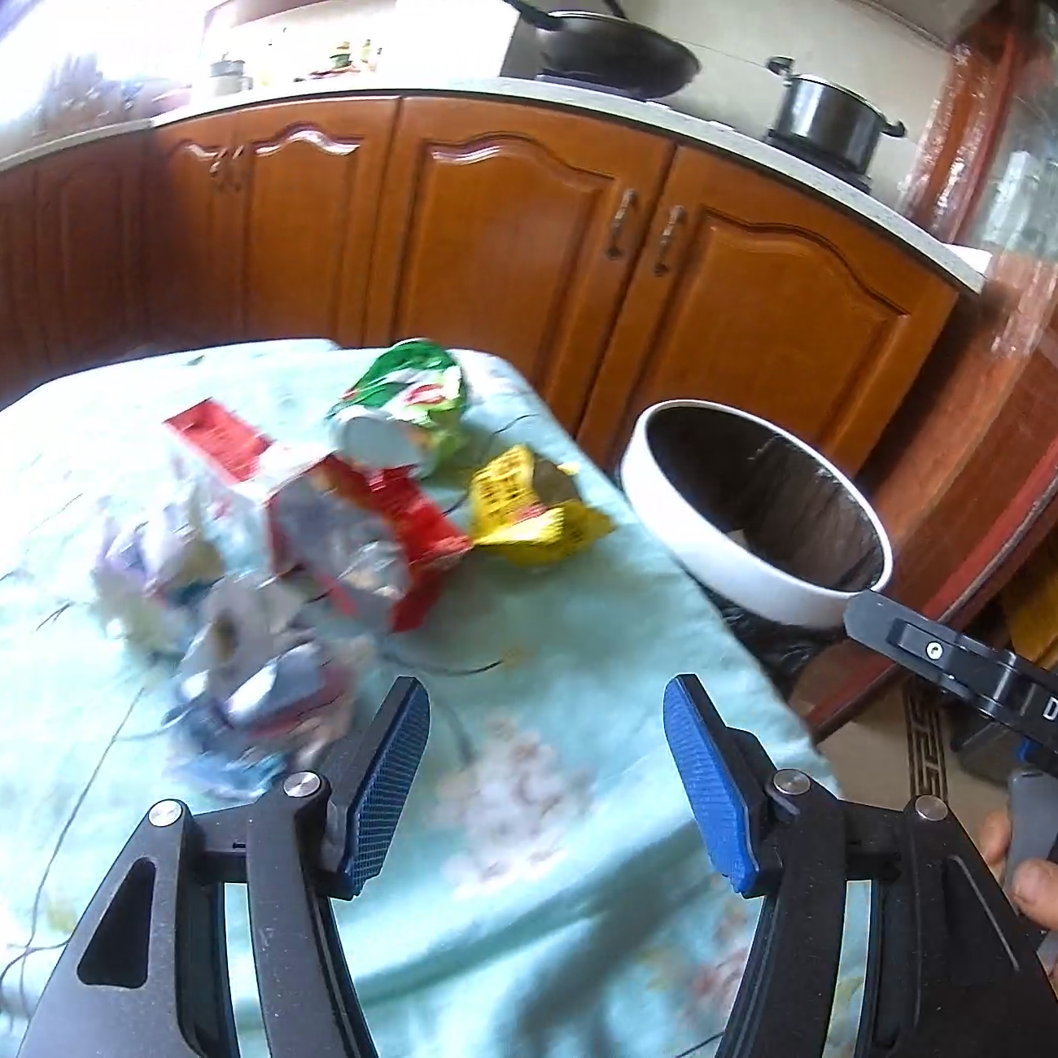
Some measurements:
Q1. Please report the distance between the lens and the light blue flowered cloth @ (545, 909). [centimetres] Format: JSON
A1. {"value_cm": 13.1}

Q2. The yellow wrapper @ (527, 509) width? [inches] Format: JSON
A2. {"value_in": 1.7}

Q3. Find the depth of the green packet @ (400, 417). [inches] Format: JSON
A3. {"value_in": 9.8}

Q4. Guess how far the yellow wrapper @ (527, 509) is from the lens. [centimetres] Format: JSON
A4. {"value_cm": 19.2}

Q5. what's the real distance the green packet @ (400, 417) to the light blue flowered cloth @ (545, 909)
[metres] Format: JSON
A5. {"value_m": 0.227}

